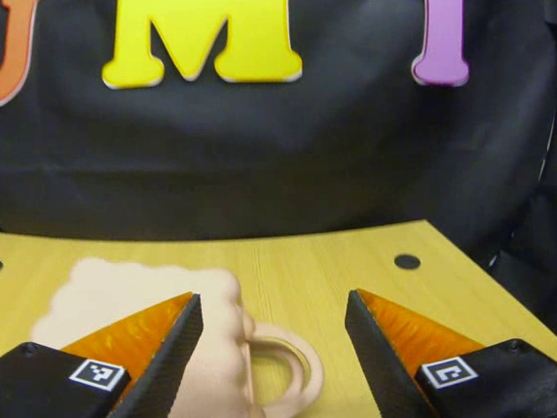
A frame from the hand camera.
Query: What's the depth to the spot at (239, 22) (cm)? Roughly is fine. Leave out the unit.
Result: 39
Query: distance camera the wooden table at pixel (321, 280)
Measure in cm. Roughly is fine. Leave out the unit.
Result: 48
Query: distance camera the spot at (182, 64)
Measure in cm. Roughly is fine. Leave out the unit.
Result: 41
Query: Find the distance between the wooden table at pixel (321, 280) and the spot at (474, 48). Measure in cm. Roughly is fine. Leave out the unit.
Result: 60
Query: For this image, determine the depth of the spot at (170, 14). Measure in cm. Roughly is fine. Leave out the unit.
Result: 36
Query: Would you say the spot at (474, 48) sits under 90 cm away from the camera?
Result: yes
